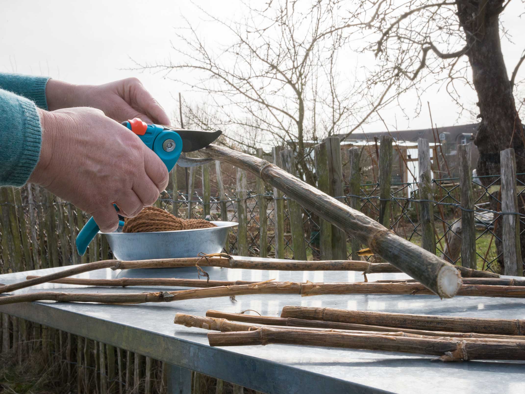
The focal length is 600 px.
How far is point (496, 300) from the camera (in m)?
0.77
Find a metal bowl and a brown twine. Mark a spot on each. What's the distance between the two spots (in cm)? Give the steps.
Metal bowl: at (169, 242), depth ≈ 98.7 cm
Brown twine: at (161, 222), depth ≈ 102.5 cm
Difference in the image plane ≈ 3.8 cm
Depth difference = 102.5 − 98.7 = 3.8 cm
Distance = √(difference in the image plane² + depth difference²) = √(3.8² + 3.8²) = 5.4 cm
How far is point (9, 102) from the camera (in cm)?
64.5
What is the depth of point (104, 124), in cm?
69.8
